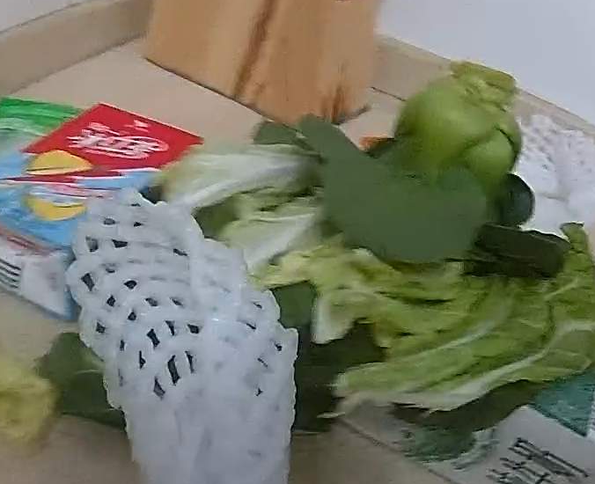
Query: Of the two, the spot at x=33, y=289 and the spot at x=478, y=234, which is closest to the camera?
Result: the spot at x=478, y=234
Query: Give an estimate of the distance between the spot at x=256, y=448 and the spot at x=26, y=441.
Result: 12.4 cm
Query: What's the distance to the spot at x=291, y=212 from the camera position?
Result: 22.5 cm
